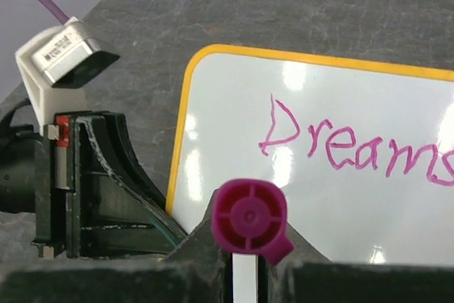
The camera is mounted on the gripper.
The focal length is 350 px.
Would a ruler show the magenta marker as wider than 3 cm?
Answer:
no
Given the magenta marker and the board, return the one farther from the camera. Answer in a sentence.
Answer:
The more distant is the board.
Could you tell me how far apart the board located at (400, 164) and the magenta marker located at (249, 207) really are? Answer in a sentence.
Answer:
It's about 15.8 cm.
